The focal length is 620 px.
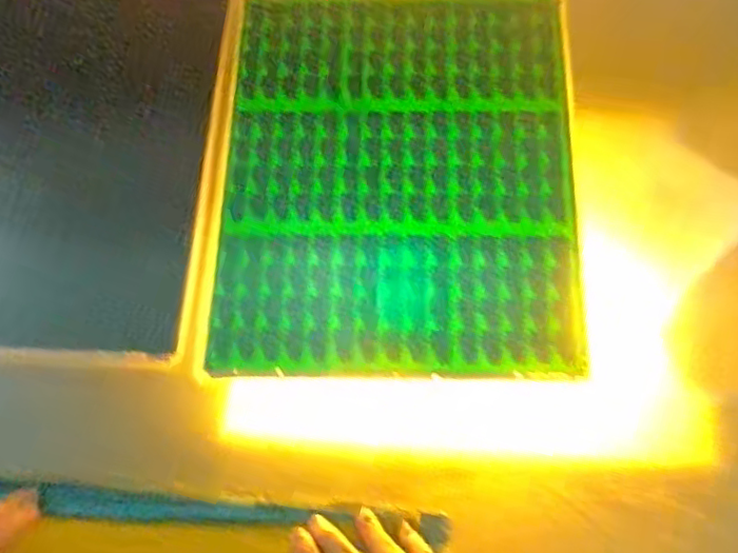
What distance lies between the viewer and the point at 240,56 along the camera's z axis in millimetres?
628

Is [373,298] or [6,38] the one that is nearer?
[373,298]

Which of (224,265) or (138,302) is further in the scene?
(138,302)

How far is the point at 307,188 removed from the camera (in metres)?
0.58

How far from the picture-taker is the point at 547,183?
56.4 cm

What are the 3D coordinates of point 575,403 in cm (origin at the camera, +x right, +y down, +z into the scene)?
(25.4, 15.7, 75.8)

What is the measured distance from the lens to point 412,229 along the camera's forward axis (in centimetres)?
56.2

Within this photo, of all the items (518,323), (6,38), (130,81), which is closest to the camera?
(518,323)

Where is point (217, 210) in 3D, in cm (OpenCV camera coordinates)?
(-13.8, -6.1, 57.8)

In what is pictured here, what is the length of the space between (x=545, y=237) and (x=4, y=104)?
65.4 cm

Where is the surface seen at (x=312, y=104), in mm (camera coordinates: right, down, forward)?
(-54, -167, 609)

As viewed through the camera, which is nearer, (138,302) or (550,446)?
(550,446)

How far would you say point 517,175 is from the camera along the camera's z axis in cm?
57.0

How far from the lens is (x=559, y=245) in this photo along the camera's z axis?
21.54 inches

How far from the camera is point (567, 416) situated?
758 millimetres

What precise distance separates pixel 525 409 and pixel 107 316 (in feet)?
1.95

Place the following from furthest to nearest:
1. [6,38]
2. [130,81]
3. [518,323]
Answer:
1. [130,81]
2. [6,38]
3. [518,323]

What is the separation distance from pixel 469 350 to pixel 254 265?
20.4 cm

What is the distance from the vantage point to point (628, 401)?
749mm

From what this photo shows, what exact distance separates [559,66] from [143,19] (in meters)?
0.54

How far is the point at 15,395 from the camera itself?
56.7 cm

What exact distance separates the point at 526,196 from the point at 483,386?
29.3cm

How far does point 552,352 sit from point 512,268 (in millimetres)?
81
